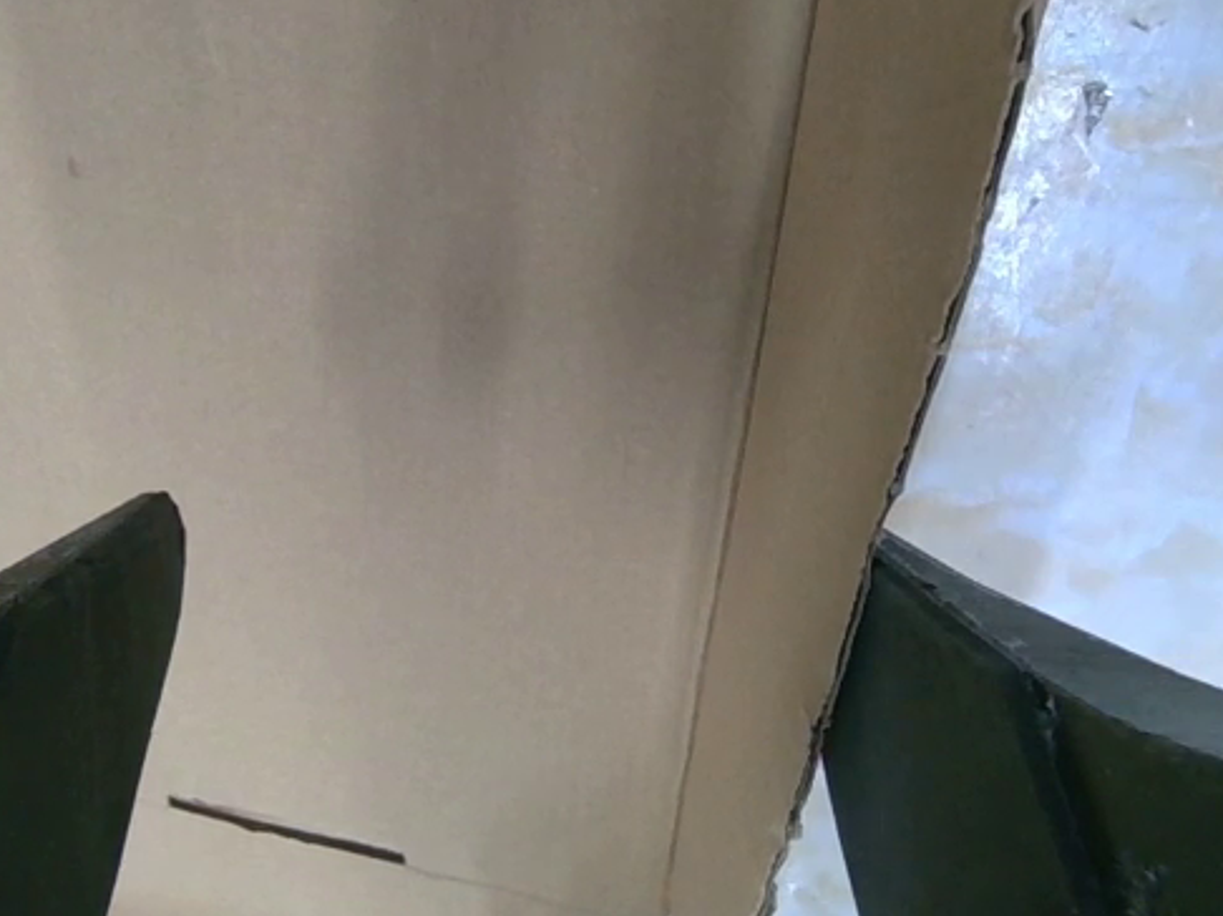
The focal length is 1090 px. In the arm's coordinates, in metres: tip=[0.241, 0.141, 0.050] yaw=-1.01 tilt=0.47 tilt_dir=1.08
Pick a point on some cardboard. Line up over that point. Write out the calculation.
Cardboard: at (293, 129)
Where the gripper would land: (540, 389)
Offset right in the picture ≈ -0.041 m
Offset up in the picture ≈ 0.041 m
Picture right, in the arm's axes = (cos(yaw), sin(yaw)) = (cos(-1.01), sin(-1.01)) = (0.532, -0.847)
Picture up, in the arm's axes = (-sin(yaw), cos(yaw)) = (0.847, 0.532)
Move = offset right × picture right + offset up × picture up = -0.041 × (0.532, -0.847) + 0.041 × (0.847, 0.532) = (0.013, 0.057) m
Goal = tip + move = (0.241, 0.141) + (0.013, 0.057) = (0.254, 0.198) m
Length of the move = √(0.013² + 0.057²) = 0.058 m
Lined up before moving (within 0.02 m)? 0.058 ≥ 0.02, so no
